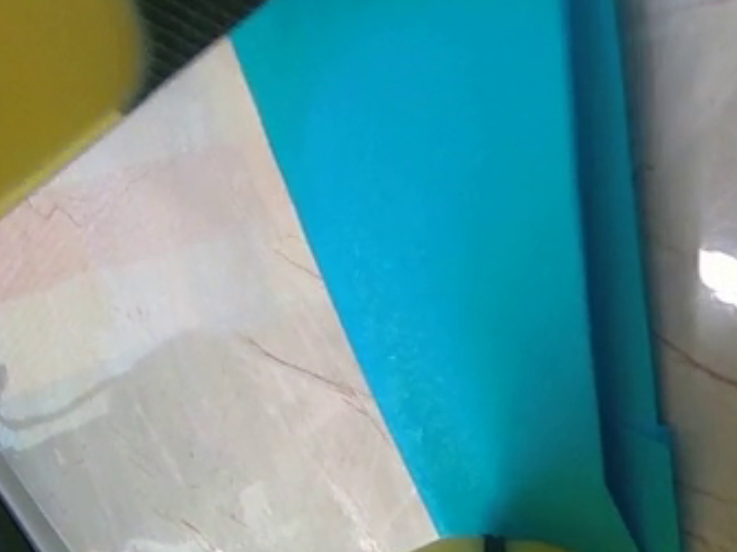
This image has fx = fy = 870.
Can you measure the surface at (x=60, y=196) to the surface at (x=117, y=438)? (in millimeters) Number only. 61
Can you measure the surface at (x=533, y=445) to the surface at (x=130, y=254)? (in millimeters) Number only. 102
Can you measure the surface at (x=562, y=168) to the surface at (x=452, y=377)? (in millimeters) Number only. 29
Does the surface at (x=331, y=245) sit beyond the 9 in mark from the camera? no
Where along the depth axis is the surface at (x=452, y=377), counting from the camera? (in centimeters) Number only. 8.7
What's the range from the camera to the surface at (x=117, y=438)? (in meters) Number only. 0.213
